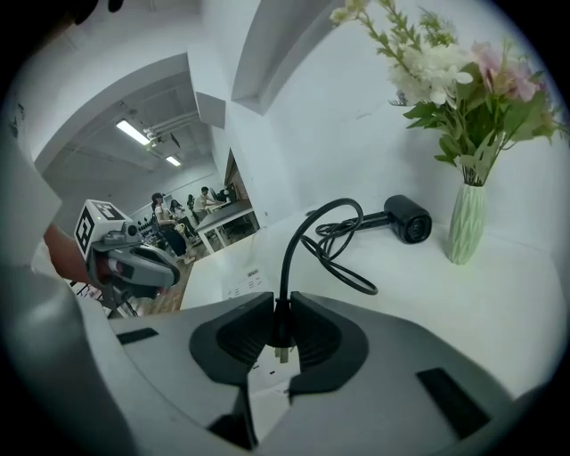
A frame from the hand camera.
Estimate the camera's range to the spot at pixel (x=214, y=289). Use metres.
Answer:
0.300 m
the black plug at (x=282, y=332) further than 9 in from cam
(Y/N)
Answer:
N
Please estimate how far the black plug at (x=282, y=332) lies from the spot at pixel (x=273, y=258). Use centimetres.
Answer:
25.4 cm
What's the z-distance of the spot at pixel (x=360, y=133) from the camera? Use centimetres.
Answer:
31.6 cm
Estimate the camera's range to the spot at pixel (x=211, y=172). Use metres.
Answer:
4.740 m
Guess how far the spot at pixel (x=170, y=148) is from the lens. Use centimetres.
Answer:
320.4 cm
